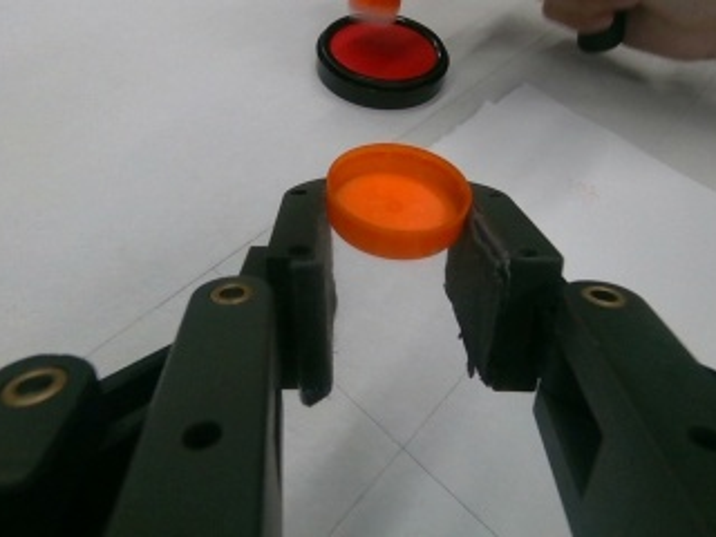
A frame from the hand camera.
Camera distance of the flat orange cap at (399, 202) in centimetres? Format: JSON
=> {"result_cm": 11.1}
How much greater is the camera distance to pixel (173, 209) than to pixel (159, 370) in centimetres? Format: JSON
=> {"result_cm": 11.8}
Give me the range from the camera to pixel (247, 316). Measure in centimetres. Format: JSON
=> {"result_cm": 7.3}
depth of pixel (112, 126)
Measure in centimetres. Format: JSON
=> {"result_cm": 21.7}
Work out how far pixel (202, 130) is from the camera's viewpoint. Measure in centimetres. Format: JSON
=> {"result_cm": 22.1}
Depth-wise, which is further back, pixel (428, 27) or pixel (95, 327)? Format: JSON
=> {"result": "pixel (428, 27)"}
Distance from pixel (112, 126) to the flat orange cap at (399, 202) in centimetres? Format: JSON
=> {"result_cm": 16.8}
